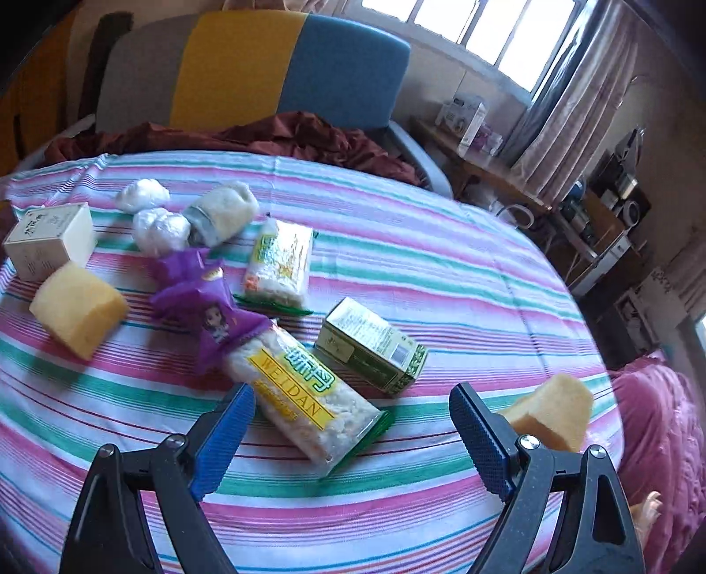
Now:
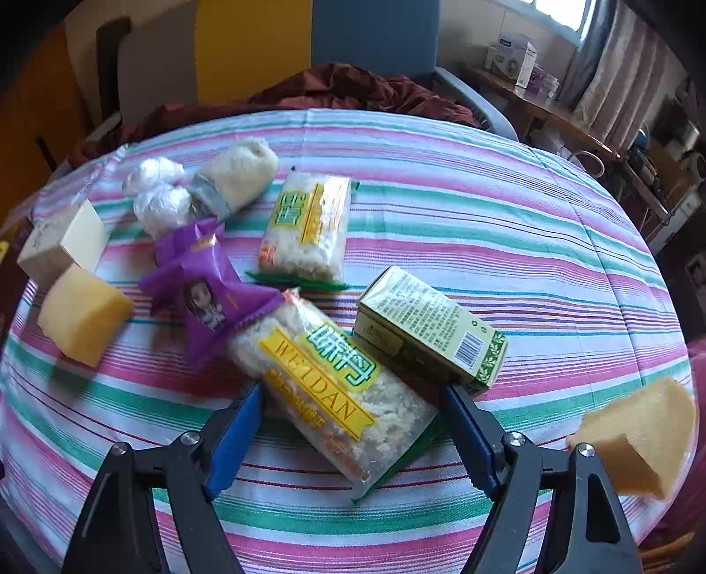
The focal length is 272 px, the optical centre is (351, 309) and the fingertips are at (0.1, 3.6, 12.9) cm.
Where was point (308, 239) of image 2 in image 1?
[283, 274]
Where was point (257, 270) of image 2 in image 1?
[243, 294]
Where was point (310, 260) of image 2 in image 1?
[285, 290]
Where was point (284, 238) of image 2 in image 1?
[265, 271]
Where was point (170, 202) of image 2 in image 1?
[176, 227]
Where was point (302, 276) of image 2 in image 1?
[278, 301]
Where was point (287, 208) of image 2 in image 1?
[266, 248]
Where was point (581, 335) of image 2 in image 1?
[492, 355]
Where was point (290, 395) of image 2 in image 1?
[271, 396]
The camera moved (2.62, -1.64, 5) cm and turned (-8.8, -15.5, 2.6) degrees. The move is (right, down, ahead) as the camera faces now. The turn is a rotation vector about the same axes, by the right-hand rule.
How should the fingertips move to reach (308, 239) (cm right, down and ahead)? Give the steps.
Same point in image 1: (283, 274)
Lens distortion: small
Corrected for the turn = (283, 274) rotated by (8.8, 15.5, -2.6) degrees = (355, 233)
Disparity in x = 355 − 308 = 47 px
Pixels from centre = 355 − 351 = 4 px
Depth = (focal length × move right − pixels from centre × move ahead) / disparity = (272 × 2.62 − 4 × 5) / 47 = (712.64 − 20) / 47 = 692.64 / 47 = 14.7 cm
Right of the camera = (x − centre x) × depth / focal length = (308 − 351) × 14.7 / 272 = -2.3 cm
Down from the camera = (y − centre y) × depth / focal length = (239 − 309) × 14.7 / 272 = -3.8 cm
Offset = (right, down, depth) − fingertips = (-2.3, -3.8, 14.7) − (0.1, 3.6, 12.9) = (-2.4, -7.4, 1.8) cm
Is that point where the fingertips would close? no
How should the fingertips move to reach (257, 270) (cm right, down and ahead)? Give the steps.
Same point in image 1: (243, 294)
Lens distortion: small
Corrected for the turn = (243, 294) rotated by (8.8, 15.5, -2.6) degrees = (319, 257)
Disparity in x = 319 − 257 = 62 px
Pixels from centre = 319 − 351 = -32 px
Depth = (focal length × move right − pixels from centre × move ahead) / disparity = (272 × 2.62 − (-32) × 5) / 62 = (712.64 − (-160)) / 62 = 872.64 / 62 = 14.1 cm
Right of the camera ≈ -5.1 cm
Down from the camera ≈ -2.1 cm
Offset = (right, down, depth) − fingertips = (-5.1, -2.1, 14.1) − (0.1, 3.6, 12.9) = (-5.2, -5.7, 1.2) cm
Is that point where the fingertips would close? no
